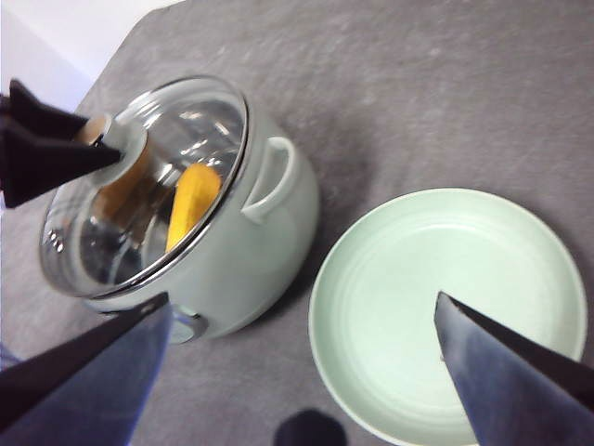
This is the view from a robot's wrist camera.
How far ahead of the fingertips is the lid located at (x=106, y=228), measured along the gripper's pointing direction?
0.290 m
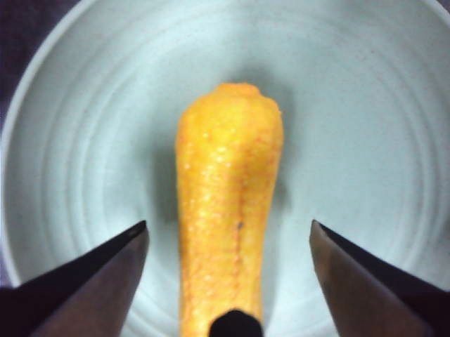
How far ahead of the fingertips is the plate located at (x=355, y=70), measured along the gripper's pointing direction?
0.030 m
